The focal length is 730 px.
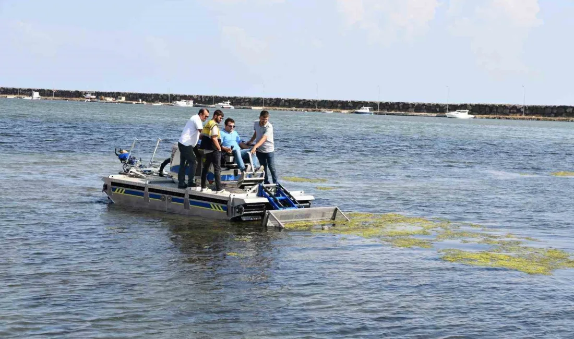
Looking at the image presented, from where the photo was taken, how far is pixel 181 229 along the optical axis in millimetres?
15336

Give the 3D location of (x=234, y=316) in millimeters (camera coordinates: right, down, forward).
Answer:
(-695, 1946, 9703)

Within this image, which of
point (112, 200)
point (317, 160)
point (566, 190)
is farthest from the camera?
point (317, 160)

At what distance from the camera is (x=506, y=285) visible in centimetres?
1166

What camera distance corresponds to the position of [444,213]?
19109mm

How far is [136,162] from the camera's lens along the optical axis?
19234 millimetres

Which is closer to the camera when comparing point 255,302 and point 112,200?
point 255,302

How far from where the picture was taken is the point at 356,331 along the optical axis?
9.21 metres

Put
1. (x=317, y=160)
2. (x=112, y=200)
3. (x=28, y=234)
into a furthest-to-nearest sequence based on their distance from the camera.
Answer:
(x=317, y=160) → (x=112, y=200) → (x=28, y=234)

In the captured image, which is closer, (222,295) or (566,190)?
(222,295)

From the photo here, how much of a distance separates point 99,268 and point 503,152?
39.7 m

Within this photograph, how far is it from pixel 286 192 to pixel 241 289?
5.43 metres

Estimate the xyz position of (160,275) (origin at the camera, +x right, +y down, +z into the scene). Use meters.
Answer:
(-2.00, 1.67, 11.58)

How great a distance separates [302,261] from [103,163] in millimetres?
18199

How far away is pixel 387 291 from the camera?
11.0 meters

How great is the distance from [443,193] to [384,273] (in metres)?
11.8

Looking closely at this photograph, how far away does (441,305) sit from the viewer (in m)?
10.4

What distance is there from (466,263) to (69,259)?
273 inches

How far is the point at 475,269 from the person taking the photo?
497 inches

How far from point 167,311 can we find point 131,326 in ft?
2.40

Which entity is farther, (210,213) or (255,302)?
(210,213)

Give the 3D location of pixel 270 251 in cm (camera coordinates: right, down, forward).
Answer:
(-30, 152, 1352)

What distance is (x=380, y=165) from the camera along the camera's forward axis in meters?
33.8
